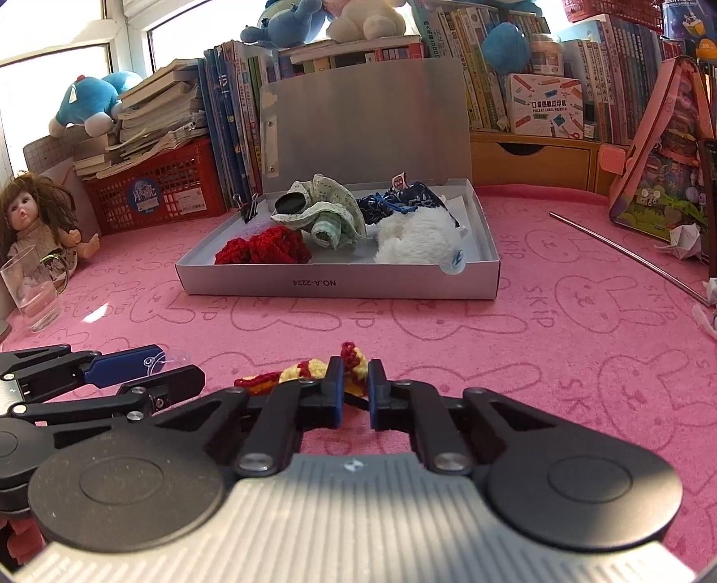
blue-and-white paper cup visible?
No
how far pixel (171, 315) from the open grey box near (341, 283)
Approximately 17.3 cm
